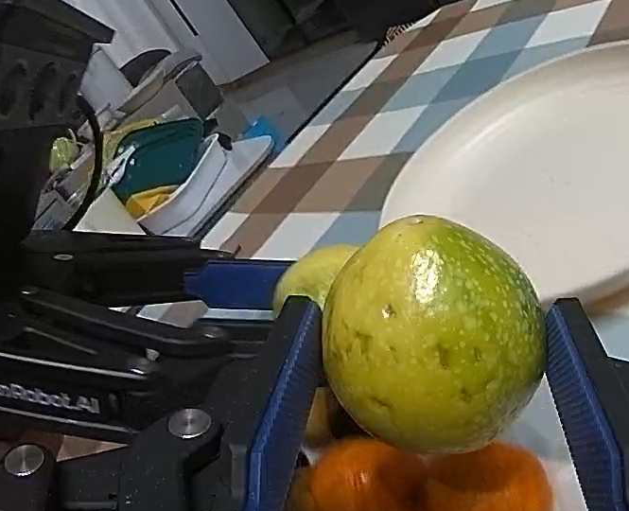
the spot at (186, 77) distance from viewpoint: 200 centimetres
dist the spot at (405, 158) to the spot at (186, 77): 177 centimetres
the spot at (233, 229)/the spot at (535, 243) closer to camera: the spot at (535, 243)
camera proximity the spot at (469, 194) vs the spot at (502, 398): the spot at (502, 398)
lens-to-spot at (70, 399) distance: 13 centimetres
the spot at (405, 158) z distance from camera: 41 centimetres
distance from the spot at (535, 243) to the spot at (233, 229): 31 centimetres
